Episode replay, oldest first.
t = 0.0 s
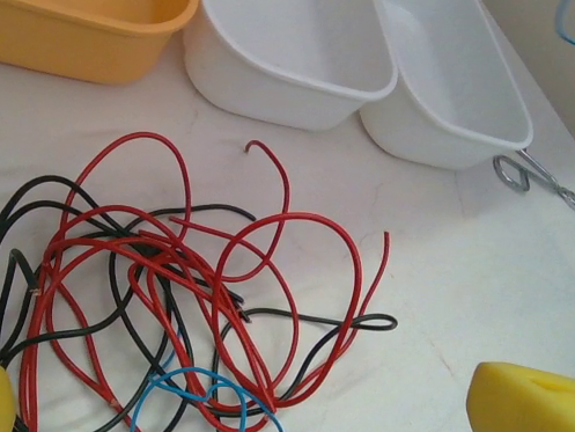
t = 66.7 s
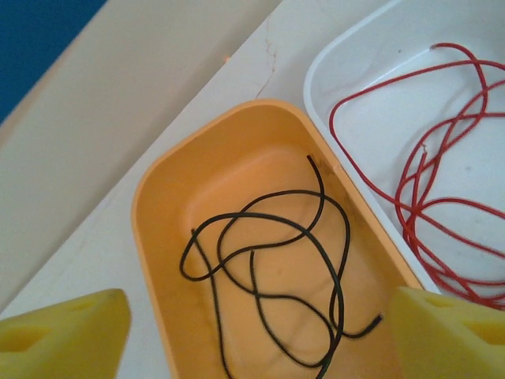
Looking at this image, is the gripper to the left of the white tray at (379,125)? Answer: yes
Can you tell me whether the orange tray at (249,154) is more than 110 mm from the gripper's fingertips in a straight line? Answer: yes
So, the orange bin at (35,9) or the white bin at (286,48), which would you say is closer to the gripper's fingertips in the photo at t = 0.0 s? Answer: the orange bin
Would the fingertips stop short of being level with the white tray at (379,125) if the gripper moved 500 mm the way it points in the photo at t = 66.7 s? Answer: no
